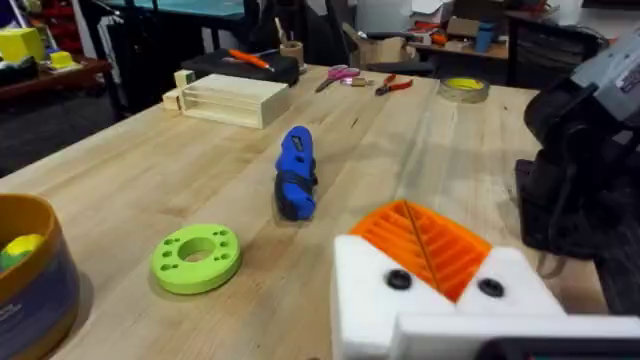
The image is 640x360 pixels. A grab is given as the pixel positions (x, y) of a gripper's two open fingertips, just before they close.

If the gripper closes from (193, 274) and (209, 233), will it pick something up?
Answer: No

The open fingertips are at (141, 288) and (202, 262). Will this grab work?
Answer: Yes

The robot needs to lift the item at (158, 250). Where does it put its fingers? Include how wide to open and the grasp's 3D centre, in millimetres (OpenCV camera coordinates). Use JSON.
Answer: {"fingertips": [[196, 314], [202, 255]], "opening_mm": 76, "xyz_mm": [-117, 98, 360]}

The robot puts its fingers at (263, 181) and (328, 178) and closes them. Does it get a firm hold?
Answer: Yes

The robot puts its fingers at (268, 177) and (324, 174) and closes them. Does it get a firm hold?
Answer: Yes

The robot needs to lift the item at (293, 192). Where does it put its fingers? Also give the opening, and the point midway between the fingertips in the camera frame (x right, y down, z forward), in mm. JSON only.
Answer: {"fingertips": [[270, 176], [323, 174]], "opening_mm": 75, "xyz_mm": [-29, -12, 513]}

